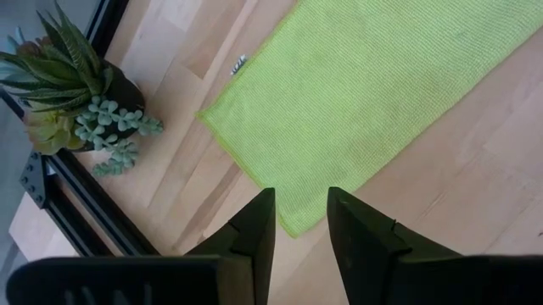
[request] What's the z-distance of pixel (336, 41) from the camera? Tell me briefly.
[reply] Measured from the camera, pixel (336, 41) is 23.2 centimeters away.
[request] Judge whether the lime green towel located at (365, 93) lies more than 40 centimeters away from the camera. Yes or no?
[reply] No
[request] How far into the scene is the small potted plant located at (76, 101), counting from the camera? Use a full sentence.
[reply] The distance from the camera to the small potted plant located at (76, 101) is 24.0 centimeters.
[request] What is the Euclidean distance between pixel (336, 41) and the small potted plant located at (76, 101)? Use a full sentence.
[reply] The real-world distance between pixel (336, 41) and the small potted plant located at (76, 101) is approximately 23.3 centimeters.
